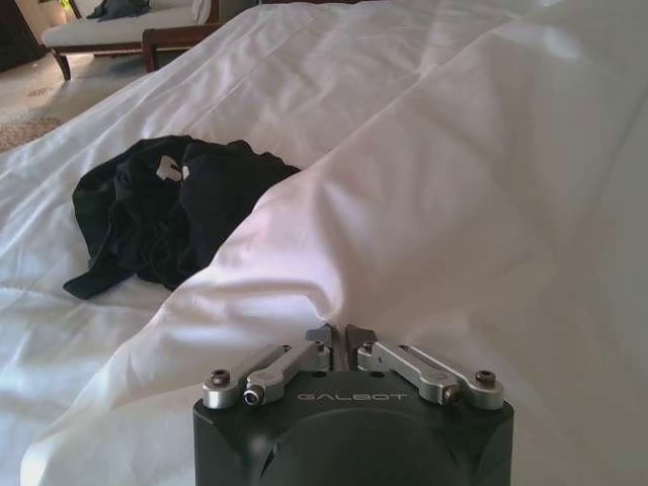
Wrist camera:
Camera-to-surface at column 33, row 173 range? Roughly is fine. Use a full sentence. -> From where the picture was taken, the surface at column 33, row 173 is about 0.66 meters away.
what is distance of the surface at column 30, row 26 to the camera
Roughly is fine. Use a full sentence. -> The surface at column 30, row 26 lies at roughly 4.18 meters from the camera.
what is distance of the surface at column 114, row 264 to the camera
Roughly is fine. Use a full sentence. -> In camera coordinates, the surface at column 114, row 264 has a depth of 0.45 meters.
